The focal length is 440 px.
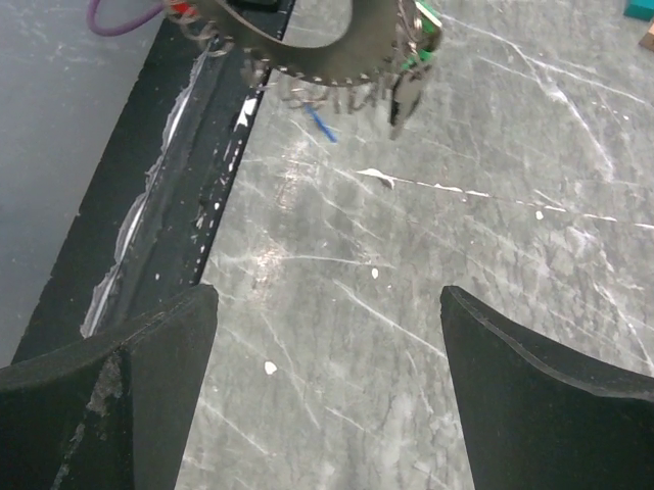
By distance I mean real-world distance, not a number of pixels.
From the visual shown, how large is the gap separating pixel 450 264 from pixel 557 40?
251 mm

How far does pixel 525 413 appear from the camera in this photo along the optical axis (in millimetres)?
79

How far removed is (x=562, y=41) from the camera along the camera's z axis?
16.08 inches

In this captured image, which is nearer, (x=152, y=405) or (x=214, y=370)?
(x=152, y=405)

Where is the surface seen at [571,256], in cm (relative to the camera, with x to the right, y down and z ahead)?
(19.3, 0.9, 34.1)

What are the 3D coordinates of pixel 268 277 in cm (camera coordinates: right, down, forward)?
(-4.6, 2.5, 35.3)

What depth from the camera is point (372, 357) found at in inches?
12.87

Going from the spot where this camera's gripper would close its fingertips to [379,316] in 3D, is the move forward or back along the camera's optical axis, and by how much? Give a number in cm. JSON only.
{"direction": "forward", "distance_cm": 18.7}

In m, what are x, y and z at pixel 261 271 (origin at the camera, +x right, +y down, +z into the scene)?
(-0.052, 0.021, 0.355)

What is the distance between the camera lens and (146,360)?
0.328 ft

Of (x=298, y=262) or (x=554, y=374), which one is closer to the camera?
(x=554, y=374)

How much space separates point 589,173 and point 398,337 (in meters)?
0.214

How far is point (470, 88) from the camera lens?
1.305 feet

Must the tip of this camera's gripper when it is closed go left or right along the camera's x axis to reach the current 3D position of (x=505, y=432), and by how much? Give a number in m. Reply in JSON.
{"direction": "right", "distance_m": 0.037}

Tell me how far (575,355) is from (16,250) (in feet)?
1.368

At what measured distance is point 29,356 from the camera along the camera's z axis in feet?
1.114

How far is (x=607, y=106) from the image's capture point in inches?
15.07

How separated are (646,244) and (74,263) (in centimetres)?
45.7

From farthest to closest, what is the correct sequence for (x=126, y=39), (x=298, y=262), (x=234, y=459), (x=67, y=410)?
(x=126, y=39)
(x=298, y=262)
(x=234, y=459)
(x=67, y=410)

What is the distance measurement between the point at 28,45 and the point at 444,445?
524 mm

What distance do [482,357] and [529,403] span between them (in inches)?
1.03

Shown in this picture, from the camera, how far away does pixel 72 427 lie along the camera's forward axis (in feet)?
0.242

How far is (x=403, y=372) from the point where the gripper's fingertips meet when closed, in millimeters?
196

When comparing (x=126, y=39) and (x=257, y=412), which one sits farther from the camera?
(x=126, y=39)

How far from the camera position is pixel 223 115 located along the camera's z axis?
1.322 feet

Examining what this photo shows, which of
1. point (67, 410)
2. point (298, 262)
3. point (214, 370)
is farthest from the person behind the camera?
point (298, 262)

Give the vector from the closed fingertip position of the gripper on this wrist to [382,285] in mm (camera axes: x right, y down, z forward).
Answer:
(44, 13, 195)
